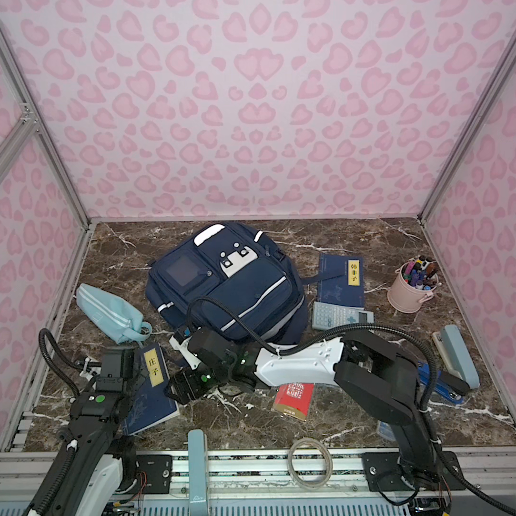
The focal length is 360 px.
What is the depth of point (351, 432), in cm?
80.7
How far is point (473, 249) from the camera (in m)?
1.045
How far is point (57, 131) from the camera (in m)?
1.009
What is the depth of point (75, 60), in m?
0.872
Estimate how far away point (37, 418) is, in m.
0.829
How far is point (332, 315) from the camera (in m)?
0.974
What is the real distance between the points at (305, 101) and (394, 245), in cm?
54.0
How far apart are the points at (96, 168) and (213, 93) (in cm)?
44.3
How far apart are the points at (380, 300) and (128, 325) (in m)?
0.703
